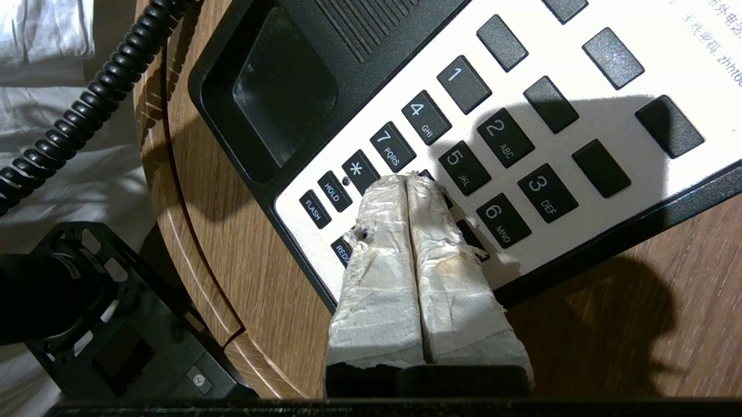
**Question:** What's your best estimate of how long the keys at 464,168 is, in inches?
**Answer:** 0.6

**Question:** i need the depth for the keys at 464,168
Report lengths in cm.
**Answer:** 11.4

